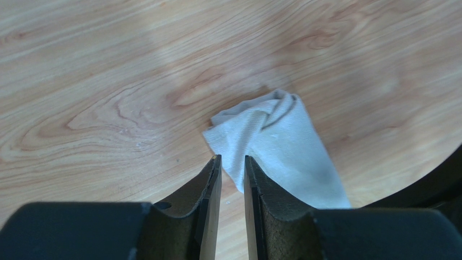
Input: how much further forward from the fingertips to the cloth at pixel <262, 129>
Give it in millimetres.
Output: Roughly 53 millimeters
Input: Left of the end effector or right of it, where's the cloth at pixel <262, 129>?
Output: Right
